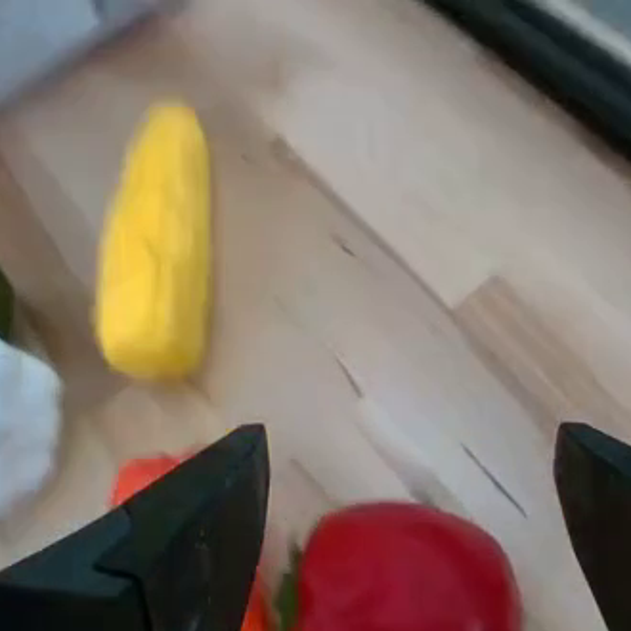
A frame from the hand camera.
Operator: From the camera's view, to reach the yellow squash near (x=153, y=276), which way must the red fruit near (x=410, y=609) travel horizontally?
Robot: Left
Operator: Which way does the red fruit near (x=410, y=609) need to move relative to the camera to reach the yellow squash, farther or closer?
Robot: Farther
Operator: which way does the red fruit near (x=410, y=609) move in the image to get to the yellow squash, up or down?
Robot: Up
